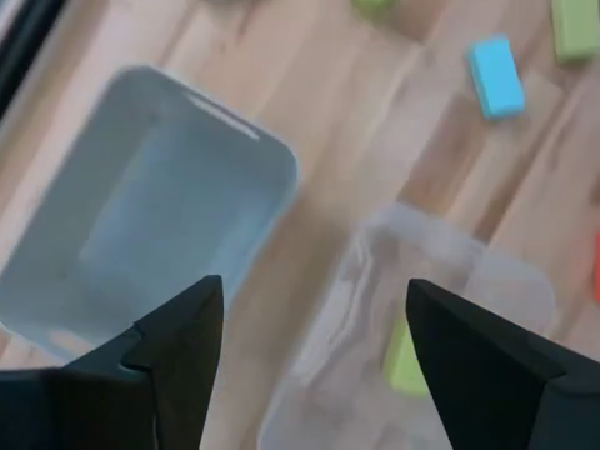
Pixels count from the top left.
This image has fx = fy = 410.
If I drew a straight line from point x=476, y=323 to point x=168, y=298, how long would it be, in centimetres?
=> 29.7
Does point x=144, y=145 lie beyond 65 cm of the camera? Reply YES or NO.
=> NO
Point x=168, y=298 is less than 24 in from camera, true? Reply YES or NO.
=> YES
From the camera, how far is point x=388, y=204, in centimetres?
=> 34.4
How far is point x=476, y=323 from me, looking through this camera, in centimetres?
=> 7.8
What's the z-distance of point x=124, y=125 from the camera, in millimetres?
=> 301
